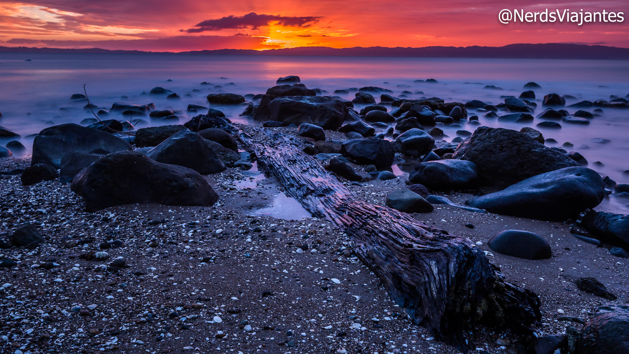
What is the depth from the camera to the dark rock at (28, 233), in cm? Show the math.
Edge pixels: (12, 243), (43, 238)
Physical span parallel to the image plane: about 28.5 cm
Apparent span = sqrt((43 - 12)^2 + (243 - 238)^2) = 31 px
Focal length: about 390 px
Depth = focal length * physical span / apparent span = 390 * 28.5 / 31 = 358.5 cm
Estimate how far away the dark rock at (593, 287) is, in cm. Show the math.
Edge pixels: (574, 282), (615, 296)
Physical span parallel to the image plane: about 34.0 cm
Apparent span = sqrt((615 - 574)^2 + (296 - 282)^2) = 43 px
Depth = focal length * physical span / apparent span = 390 * 34.0 / 43 = 308.4 cm
